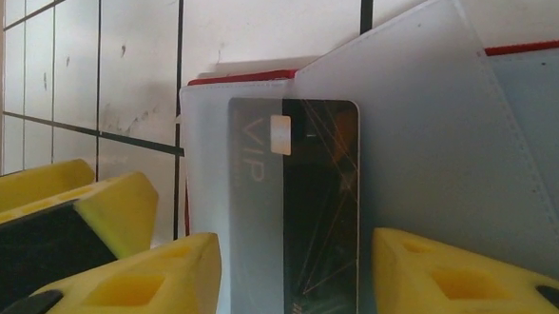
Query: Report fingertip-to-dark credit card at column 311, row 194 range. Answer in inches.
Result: 0.6
